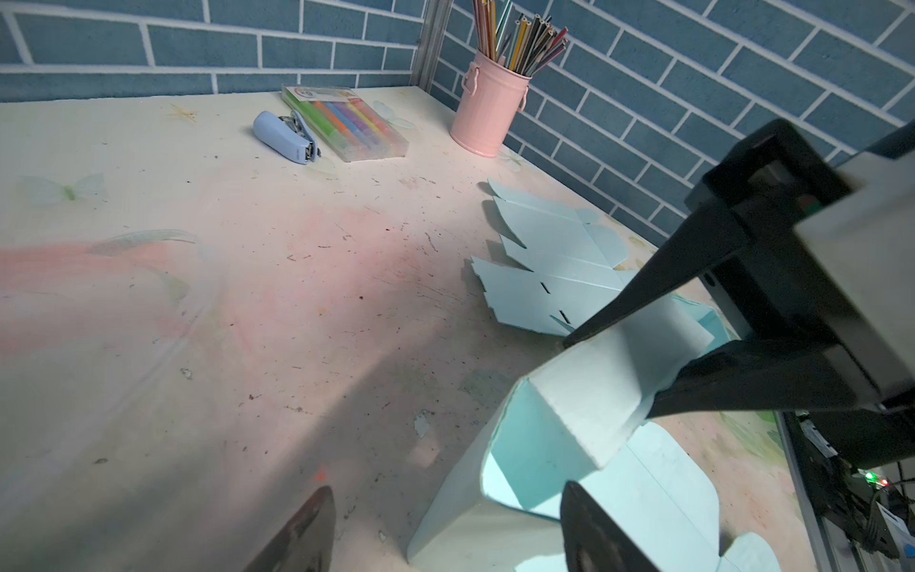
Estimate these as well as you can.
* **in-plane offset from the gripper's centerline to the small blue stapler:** 16 centimeters left; 9 centimeters up
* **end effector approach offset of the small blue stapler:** 31 centimeters
